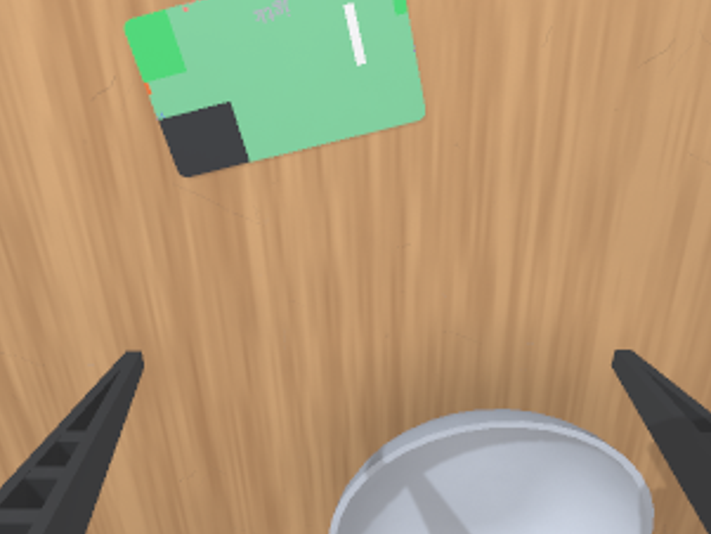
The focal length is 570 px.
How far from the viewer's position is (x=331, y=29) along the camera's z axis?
170mm

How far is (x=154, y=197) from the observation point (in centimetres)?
19.5

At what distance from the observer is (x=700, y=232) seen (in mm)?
218

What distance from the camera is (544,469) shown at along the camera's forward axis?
0.270 metres

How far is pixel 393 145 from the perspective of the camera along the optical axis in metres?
0.192

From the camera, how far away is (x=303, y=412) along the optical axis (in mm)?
251

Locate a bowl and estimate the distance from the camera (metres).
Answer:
(490, 525), 0.288 metres

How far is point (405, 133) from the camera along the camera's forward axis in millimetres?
190

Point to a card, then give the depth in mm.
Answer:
[282,64], 174 mm

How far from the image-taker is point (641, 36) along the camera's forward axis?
7.08 inches
